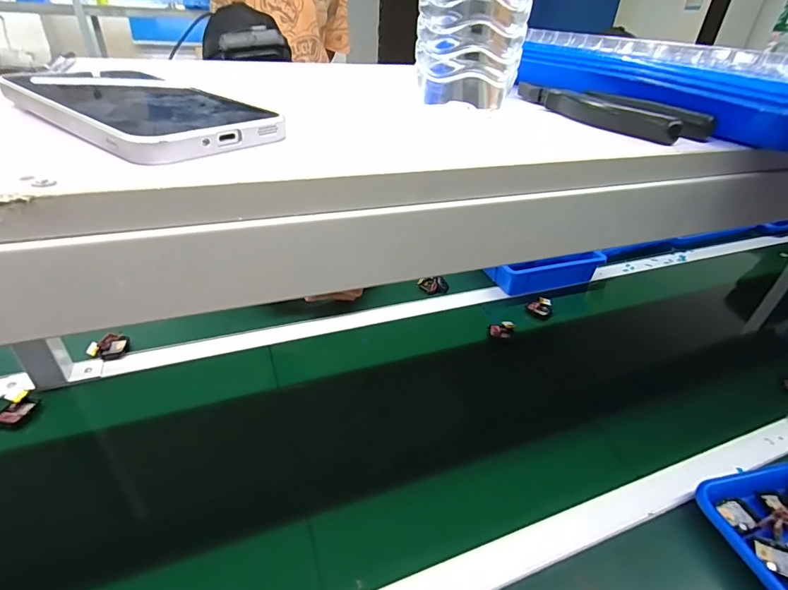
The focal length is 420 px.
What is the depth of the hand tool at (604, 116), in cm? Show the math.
Opposite edges: (517, 91), (710, 135)
Actual span across the view ≈ 14.6 cm
Span in the image = √((710 − 517)² + (135 − 91)²) = 198 px
Depth = focal length × actual span ÷ span in the image = 420 × 14.6 ÷ 198 = 31.0 cm
